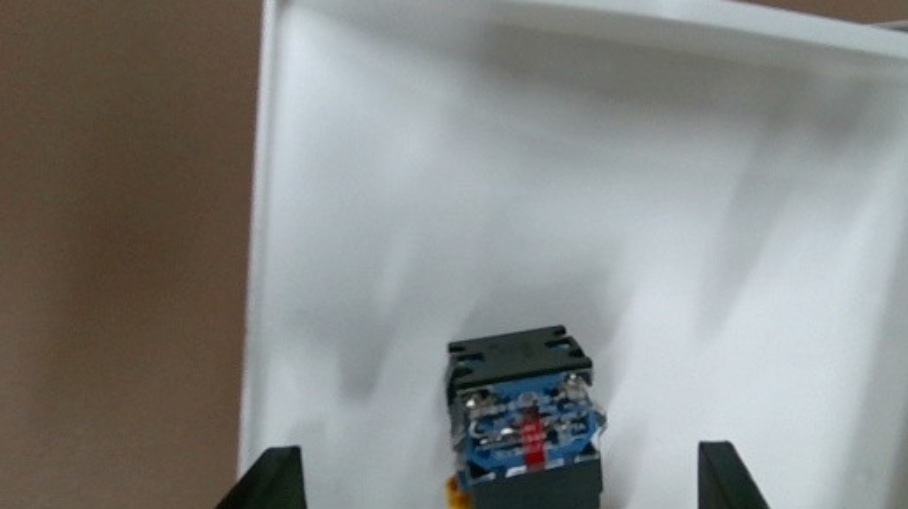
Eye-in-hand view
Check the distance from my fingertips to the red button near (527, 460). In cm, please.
0.7 centimeters

